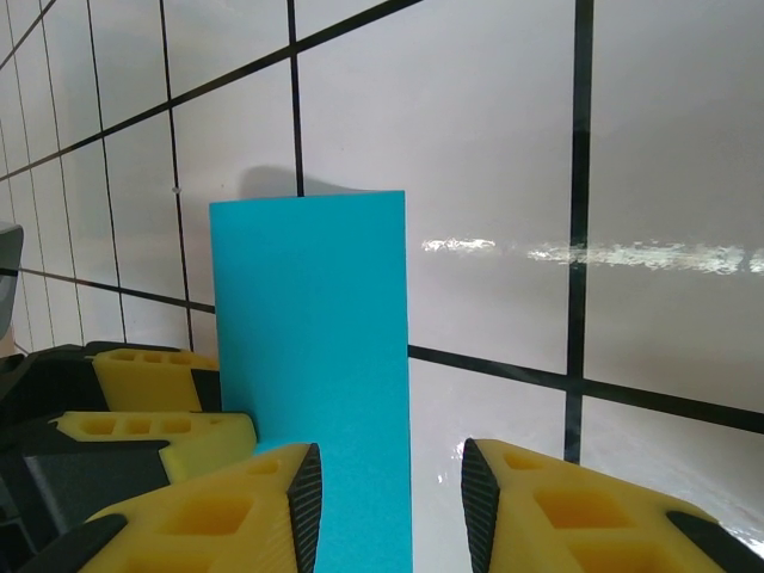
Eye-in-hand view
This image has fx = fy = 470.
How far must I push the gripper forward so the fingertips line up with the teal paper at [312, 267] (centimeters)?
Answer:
8.4 cm.
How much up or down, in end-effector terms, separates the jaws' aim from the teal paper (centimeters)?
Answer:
Up 0.6 cm.
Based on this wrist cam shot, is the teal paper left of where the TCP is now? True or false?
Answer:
True.
